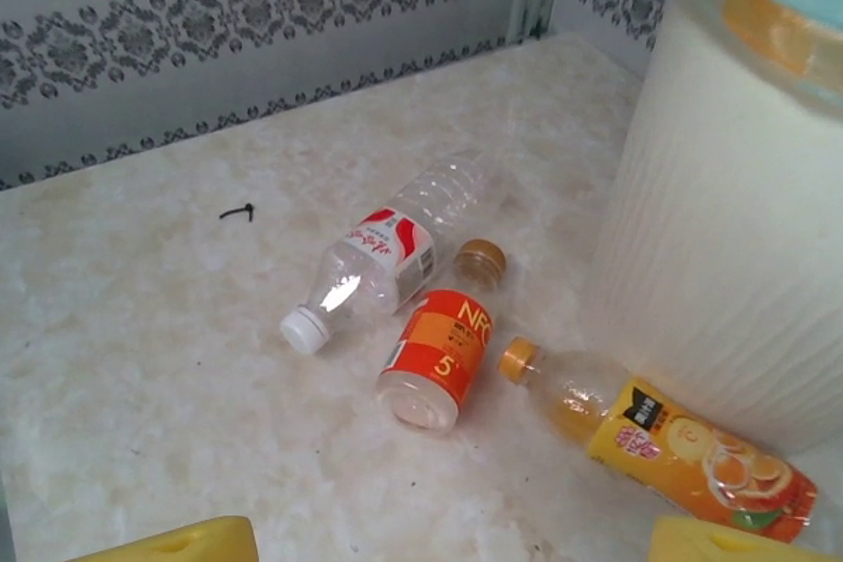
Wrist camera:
Question: If the white-capped bottle located at column 375, row 266 and the juice bottle located at column 676, row 447 swapped places, on which side of the juice bottle located at column 676, row 447 would the white-capped bottle located at column 375, row 266 then be in the image, right or left?
A. right
B. left
Answer: A

Question: If this photo were printed on clear film and viewed from the back, would the juice bottle located at column 676, row 447 be on the right or left of the orange-label bottle located at column 438, row 357?
A. left
B. right
Answer: A

Question: Using screen coordinates where y increases downward, is the dy needed to move a cursor from the juice bottle located at column 676, row 447 to the white-capped bottle located at column 375, row 266 positive or negative?
A. negative
B. positive
Answer: A

